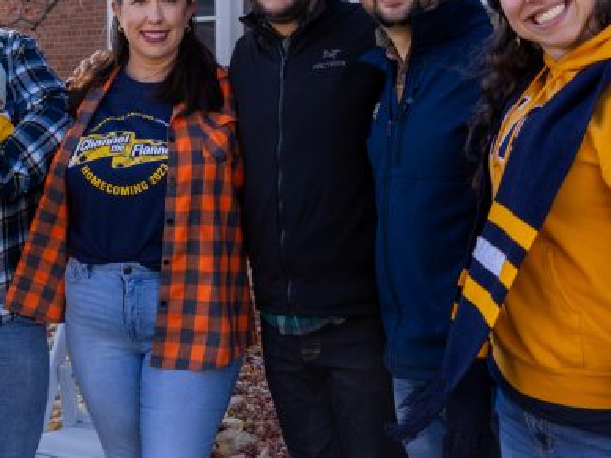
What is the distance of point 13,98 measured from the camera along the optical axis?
302 cm

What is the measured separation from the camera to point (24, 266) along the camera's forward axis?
2.88m

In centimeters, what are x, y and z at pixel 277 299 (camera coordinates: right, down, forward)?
(-8, 20, 282)

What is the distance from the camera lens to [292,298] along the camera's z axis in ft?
9.16

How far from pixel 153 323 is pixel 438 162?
3.06 feet

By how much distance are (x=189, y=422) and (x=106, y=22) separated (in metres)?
8.86

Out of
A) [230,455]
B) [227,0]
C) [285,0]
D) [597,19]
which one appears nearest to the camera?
[597,19]

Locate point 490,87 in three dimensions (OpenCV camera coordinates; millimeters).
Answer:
(438, -337, 2362)

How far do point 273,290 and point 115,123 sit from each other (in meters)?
0.69

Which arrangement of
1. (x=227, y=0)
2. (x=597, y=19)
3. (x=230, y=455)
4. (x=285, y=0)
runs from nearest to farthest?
(x=597, y=19)
(x=285, y=0)
(x=230, y=455)
(x=227, y=0)

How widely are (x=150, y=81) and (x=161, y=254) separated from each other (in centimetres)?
54

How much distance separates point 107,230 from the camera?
2879 millimetres

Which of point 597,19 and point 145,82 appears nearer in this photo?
point 597,19

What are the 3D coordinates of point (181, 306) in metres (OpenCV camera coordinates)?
(-0.35, 0.21, 2.79)

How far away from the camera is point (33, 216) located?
9.91 ft

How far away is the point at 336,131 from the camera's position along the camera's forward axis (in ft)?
9.04

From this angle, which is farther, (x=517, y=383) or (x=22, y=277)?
(x=22, y=277)

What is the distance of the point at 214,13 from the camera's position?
10.8 meters

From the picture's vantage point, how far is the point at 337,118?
2757 millimetres

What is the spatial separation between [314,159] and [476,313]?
0.74 meters

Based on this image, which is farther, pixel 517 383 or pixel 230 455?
pixel 230 455

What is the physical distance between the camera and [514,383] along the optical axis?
2218 millimetres

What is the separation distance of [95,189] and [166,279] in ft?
1.14
